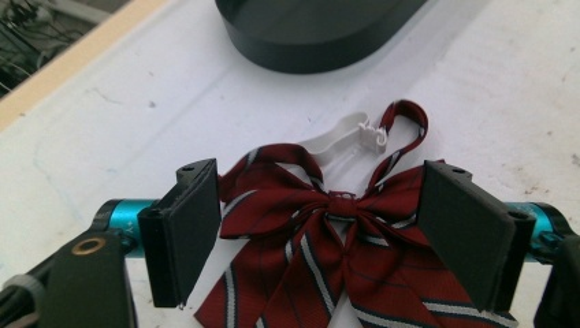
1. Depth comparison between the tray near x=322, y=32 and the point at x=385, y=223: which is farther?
the tray near x=322, y=32
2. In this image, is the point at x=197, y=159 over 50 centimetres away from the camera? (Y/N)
N
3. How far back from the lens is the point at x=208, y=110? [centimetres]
around 22.4 centimetres
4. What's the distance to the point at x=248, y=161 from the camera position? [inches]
around 6.6 inches
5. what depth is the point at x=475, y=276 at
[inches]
around 2.9 inches
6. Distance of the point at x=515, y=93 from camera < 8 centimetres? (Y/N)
N
